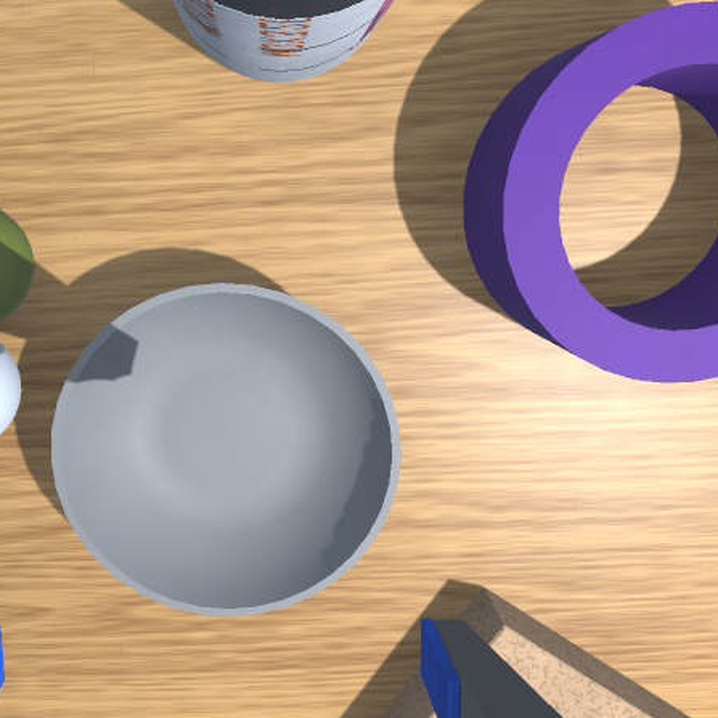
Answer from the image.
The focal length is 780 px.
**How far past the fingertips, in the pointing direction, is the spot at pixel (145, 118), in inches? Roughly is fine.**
Estimated 5 inches.

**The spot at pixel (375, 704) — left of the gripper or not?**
No

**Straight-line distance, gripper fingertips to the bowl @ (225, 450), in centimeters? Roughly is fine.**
Distance is 14 centimeters.

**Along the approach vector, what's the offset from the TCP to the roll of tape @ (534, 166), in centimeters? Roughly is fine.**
About 9 centimeters along the axis.

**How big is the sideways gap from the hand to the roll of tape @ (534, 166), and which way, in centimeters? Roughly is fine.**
About 9 centimeters to the right, I think.

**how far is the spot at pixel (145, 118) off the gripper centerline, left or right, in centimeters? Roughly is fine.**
Roughly 3 centimeters to the left for the spot at pixel (145, 118).

